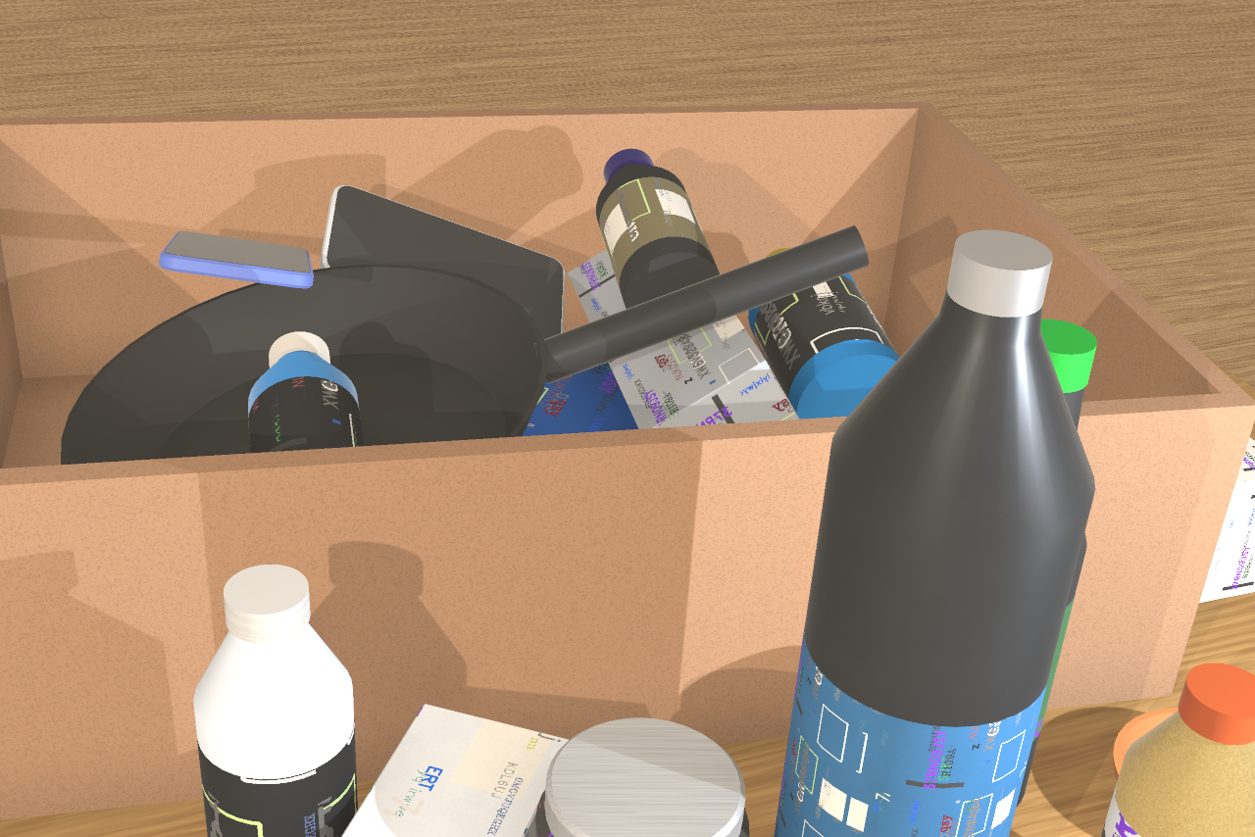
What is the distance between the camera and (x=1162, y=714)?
28.85 inches

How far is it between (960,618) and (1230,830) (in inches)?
5.97

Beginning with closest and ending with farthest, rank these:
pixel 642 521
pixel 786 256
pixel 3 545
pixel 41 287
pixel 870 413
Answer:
pixel 870 413
pixel 3 545
pixel 642 521
pixel 786 256
pixel 41 287

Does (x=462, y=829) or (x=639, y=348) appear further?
(x=639, y=348)

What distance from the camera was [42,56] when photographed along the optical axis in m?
3.803

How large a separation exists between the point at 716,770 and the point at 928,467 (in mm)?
160

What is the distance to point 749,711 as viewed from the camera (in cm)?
73.6

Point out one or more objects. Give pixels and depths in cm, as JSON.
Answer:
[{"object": "phone", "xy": [237, 260], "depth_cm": 79.5}]

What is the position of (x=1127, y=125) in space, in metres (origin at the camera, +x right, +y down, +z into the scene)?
(1.216, -0.713, 3.827)

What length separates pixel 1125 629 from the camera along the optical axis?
761 mm

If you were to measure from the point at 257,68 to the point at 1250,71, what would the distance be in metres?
2.635

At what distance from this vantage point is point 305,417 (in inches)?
28.18

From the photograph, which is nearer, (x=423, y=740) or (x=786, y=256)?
(x=423, y=740)

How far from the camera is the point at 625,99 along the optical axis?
3780mm

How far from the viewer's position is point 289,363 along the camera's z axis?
0.746m

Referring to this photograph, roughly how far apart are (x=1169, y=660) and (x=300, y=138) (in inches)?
22.61

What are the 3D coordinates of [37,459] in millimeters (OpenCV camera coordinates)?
(-342, 24, 912)

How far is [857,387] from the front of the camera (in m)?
0.865
